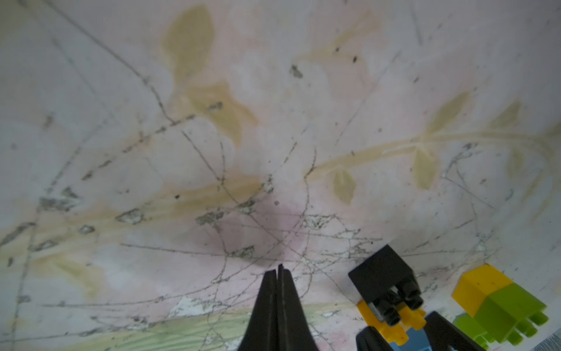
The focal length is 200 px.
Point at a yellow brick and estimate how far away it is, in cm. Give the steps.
Location: (482, 280)
Opposite edges: (459, 303), (497, 270)
Apparent size = sqrt((497 - 459)^2 + (303 - 270)^2) = 50 px
Actual size: about 4.3 cm
Depth = focal length * actual size / apparent size = 200 * 4.3 / 50 = 17.2 cm
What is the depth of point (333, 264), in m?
0.117
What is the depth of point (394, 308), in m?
0.111
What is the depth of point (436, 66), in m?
0.082
